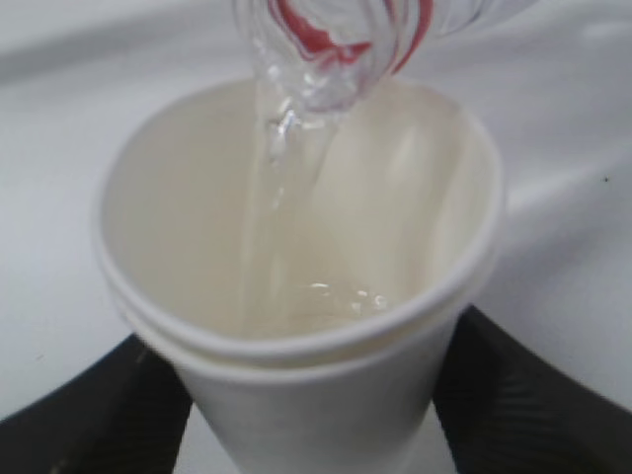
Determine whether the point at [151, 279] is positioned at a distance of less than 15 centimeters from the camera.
yes
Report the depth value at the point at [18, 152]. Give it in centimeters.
31.3
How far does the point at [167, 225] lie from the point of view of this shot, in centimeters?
10.2
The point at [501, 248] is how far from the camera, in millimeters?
202
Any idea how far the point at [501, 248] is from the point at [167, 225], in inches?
5.8
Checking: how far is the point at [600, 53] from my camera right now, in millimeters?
278
